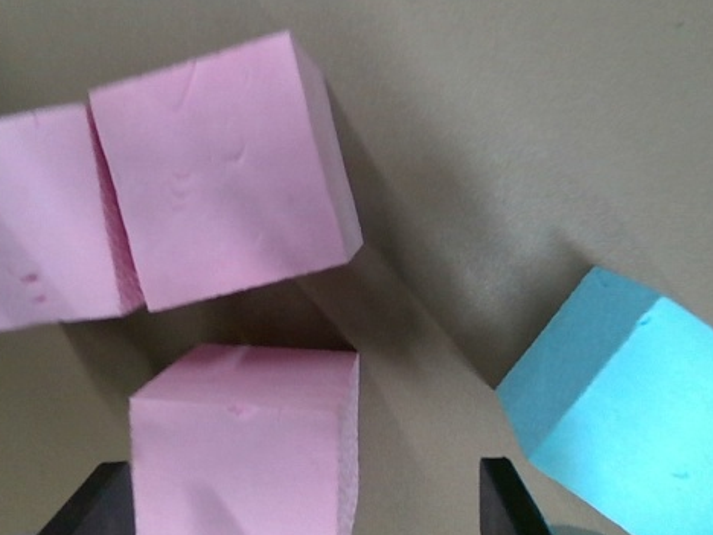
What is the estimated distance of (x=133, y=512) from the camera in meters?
0.150

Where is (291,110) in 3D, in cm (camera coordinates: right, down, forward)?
(-1.7, -4.0, 15.1)

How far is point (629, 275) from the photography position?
0.678 feet

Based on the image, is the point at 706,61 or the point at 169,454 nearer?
the point at 169,454

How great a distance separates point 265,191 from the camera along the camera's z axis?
155mm

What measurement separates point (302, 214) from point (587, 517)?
16.0 centimetres

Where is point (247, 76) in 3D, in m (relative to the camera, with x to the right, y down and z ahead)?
(-0.028, -0.049, 0.151)

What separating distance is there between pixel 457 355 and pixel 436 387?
1.4cm

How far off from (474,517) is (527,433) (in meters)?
0.072

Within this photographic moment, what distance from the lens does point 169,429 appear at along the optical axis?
0.542ft

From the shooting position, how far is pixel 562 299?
0.209 m

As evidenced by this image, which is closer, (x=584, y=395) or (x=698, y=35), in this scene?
(x=584, y=395)

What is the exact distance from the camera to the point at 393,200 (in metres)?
0.209

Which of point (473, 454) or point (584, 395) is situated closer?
point (584, 395)

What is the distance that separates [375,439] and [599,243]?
0.108m

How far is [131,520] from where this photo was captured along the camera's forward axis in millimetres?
149

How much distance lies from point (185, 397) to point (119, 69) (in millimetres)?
123

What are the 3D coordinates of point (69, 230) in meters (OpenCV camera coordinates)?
(-0.081, -0.010, 0.164)

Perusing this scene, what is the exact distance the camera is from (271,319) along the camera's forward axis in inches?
8.65

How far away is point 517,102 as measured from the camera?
20.1 centimetres
